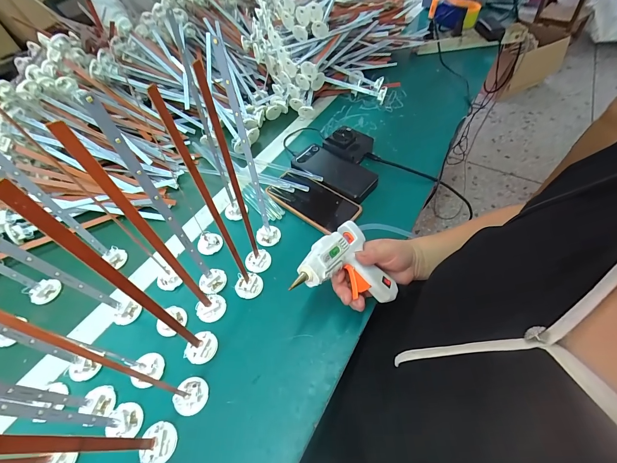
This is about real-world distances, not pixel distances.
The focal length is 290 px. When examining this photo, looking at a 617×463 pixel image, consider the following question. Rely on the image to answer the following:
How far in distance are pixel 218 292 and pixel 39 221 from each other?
27.5 cm

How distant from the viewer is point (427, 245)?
0.406 meters

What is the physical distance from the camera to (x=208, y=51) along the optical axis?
656mm

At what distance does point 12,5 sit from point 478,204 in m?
2.023

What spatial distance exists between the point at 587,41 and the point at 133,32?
2430mm

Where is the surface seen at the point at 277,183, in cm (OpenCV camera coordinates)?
(-5.5, -8.5, 51.8)

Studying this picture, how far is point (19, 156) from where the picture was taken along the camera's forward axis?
501 mm

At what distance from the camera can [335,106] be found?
2.255 ft

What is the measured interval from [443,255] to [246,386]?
0.309 metres

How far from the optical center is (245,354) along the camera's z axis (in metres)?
0.368

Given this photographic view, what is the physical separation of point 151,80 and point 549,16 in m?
2.444

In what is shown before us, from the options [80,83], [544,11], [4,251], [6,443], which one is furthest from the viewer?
[544,11]

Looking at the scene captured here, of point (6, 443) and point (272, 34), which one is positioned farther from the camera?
point (272, 34)

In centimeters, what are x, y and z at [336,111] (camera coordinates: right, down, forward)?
(6.4, -27.9, 67.2)

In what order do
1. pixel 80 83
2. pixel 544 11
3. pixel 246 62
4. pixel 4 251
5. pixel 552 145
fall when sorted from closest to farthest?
pixel 4 251 → pixel 80 83 → pixel 246 62 → pixel 552 145 → pixel 544 11

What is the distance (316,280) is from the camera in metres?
0.303

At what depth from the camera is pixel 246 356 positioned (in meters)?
0.367

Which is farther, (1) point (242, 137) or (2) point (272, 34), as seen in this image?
(2) point (272, 34)

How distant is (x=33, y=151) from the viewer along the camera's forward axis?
51.1 cm

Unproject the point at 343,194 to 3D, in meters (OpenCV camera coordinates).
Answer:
(0.060, -0.064, 0.499)

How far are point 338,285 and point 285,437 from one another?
17.5 centimetres

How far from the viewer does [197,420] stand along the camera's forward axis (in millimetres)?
330

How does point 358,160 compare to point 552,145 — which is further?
point 552,145
